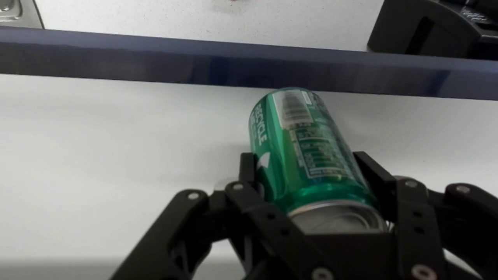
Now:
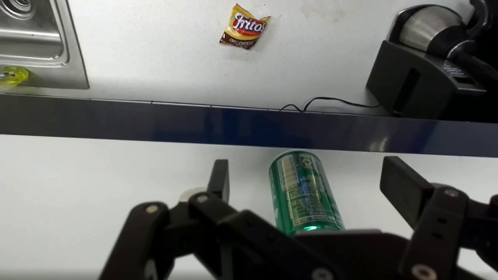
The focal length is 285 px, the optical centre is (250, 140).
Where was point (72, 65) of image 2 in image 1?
[25, 18]
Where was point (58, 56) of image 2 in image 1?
[9, 8]
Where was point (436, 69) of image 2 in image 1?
[454, 14]
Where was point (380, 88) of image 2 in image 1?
[384, 44]
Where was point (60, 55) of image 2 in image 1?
[11, 7]
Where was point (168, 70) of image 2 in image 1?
[140, 25]
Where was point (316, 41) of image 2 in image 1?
out of view
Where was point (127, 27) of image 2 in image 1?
out of view
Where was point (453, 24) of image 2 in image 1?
out of view
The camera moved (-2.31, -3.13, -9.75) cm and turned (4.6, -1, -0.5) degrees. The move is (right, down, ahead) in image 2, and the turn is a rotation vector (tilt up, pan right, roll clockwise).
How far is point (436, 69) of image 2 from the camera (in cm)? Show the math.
Match in image 1: (454, 14)
Lens distortion: small
Corrected for the turn = (454, 14) rotated by (-4.6, 1, 0.5) degrees = (456, 41)
Disparity in y = 41 − 69 = -28 px
Pixels from centre = 41 − 140 = -99 px
Depth = (focal length × move down − pixels from centre × move ahead) / disparity = (285 × (-3.13) − (-99) × (-9.75)) / (-28) = (-892.05 − 965.25) / (-28) = -1857.3 / (-28) = 66.3 cm
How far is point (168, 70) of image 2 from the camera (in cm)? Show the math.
Match in image 1: (140, 25)
Lens distortion: small
Corrected for the turn = (140, 25) rotated by (-4.6, 1, 0.5) degrees = (150, 51)
Disparity in y = 51 − 70 = -19 px
Pixels from centre = 51 − 140 = -89 px
Depth = (focal length × move down − pixels from centre × move ahead) / disparity = (285 × (-3.13) − (-89) × (-9.75)) / (-19) = (-892.05 − 867.75) / (-19) = -1759.8 / (-19) = 92.6 cm
